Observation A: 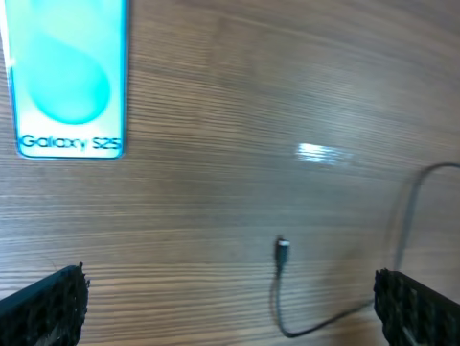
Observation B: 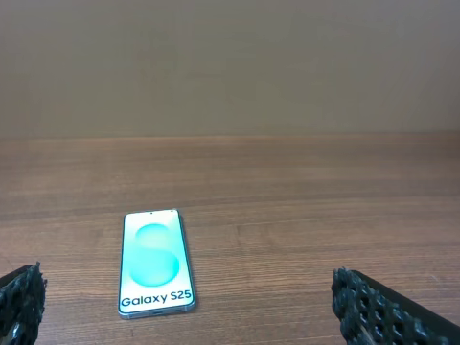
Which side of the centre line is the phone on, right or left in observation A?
left
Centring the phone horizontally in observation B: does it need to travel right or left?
right
